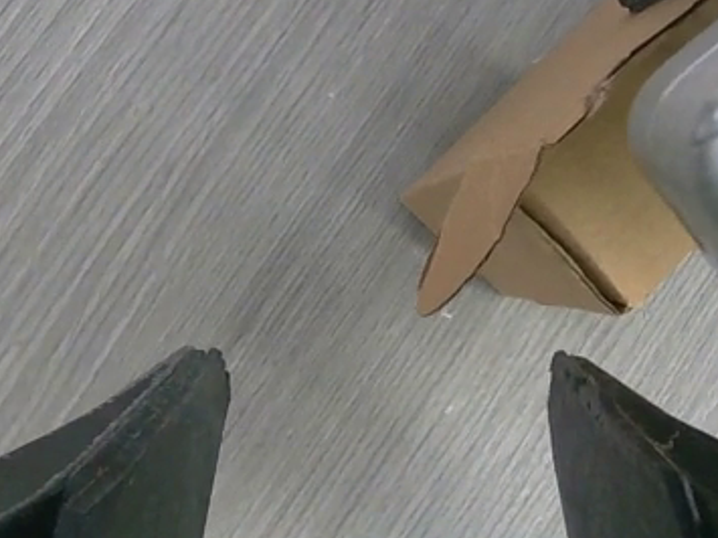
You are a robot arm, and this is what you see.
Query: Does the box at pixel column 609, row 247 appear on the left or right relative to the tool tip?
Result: Right
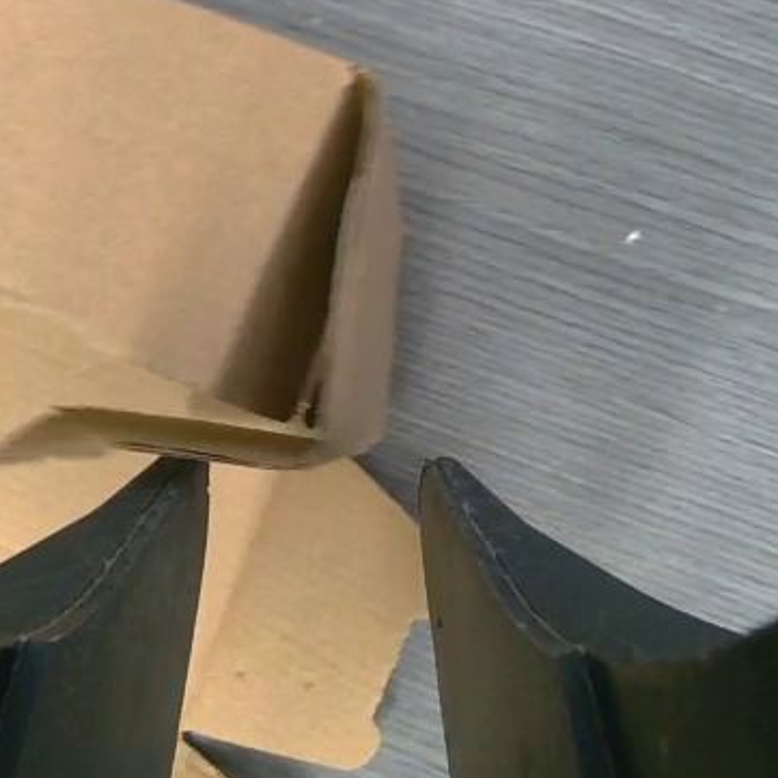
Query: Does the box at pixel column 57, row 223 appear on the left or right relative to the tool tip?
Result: Left
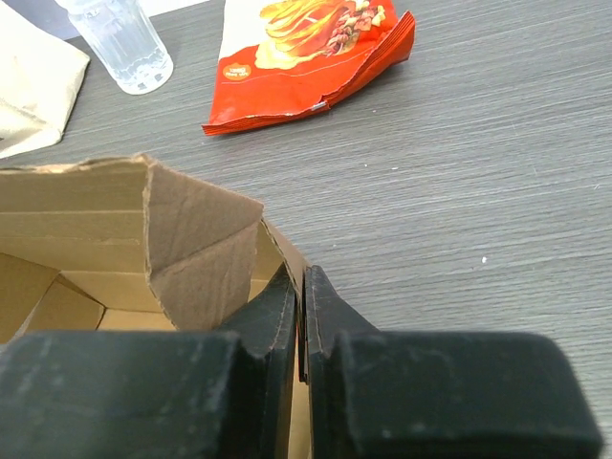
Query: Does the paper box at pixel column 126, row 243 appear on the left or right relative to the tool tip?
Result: Left
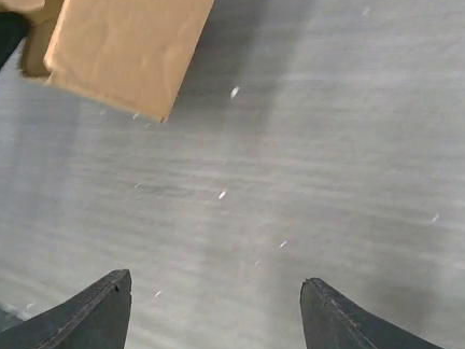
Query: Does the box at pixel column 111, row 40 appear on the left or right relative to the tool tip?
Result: Left
